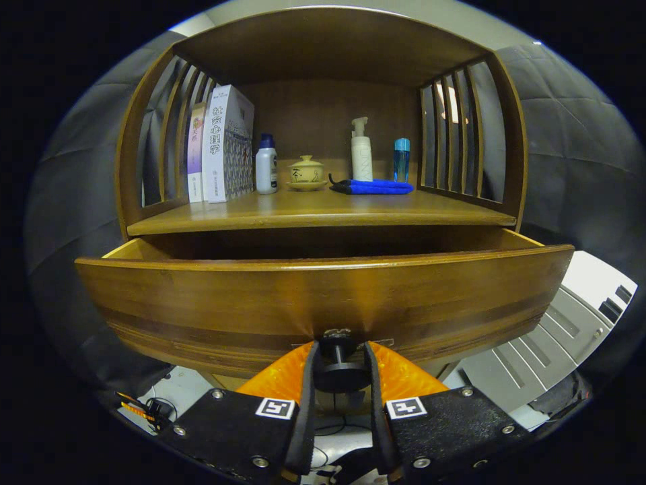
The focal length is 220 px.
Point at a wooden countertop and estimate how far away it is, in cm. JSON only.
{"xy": [321, 213], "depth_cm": 22.7}
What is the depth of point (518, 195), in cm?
23.3
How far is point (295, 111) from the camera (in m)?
0.44
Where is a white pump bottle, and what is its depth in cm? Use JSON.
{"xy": [361, 151], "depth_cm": 42.6}
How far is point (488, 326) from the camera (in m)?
0.16
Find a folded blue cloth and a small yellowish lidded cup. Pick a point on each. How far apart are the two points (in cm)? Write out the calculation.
Folded blue cloth: pixel (372, 186), depth ≈ 38.1 cm
Small yellowish lidded cup: pixel (306, 171), depth ≈ 39.6 cm
Difference across the image ≈ 13.0 cm
Depth difference = 39.6 - 38.1 = 1.5 cm
Straight-line distance = √(difference across the image² + depth difference²) = √(13.0² + 1.5²) = 13.1 cm
